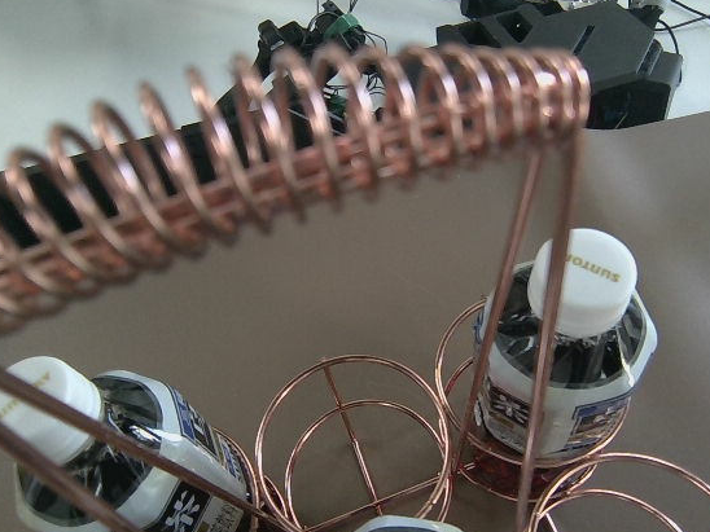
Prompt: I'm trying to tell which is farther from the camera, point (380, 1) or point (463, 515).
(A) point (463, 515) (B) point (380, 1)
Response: B

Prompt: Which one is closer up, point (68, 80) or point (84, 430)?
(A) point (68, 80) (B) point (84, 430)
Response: B

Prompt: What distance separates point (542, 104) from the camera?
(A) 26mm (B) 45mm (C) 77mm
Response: C

